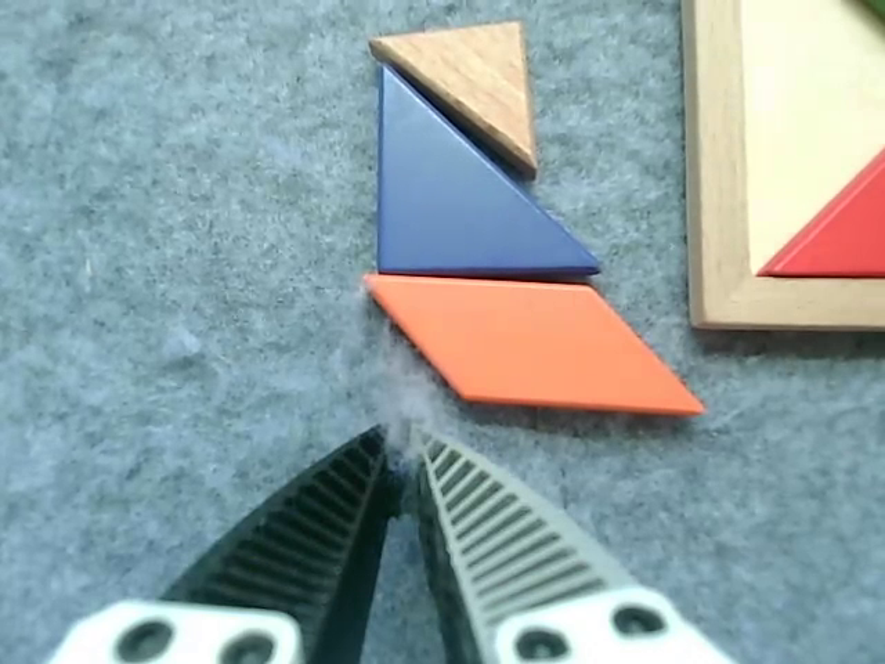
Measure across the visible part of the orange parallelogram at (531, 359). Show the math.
Actual size ≈ 2.5 cm
Edges: (529, 406), (537, 282)
Size in the image = √((537 − 529)² + (406 − 282)²) = 124 px
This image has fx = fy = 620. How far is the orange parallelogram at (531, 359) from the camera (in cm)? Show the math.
Depth = focal length × actual size ÷ size in the image = 620 × 2.5 ÷ 124 = 12.5 cm
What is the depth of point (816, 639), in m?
0.124
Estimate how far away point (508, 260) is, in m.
0.128
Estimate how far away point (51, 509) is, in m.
0.136
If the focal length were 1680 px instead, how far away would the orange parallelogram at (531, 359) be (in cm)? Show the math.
Depth = focal length × actual size ÷ size in the image = 1680 × 2.5 ÷ 124 = 33.9 cm
